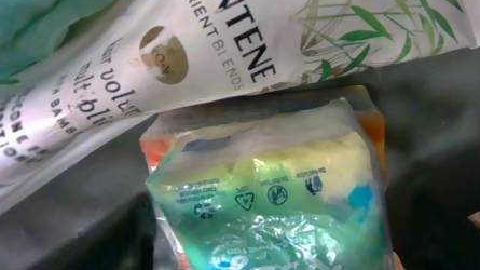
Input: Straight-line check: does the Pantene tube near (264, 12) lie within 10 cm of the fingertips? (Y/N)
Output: Y
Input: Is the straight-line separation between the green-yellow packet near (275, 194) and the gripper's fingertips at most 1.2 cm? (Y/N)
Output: N
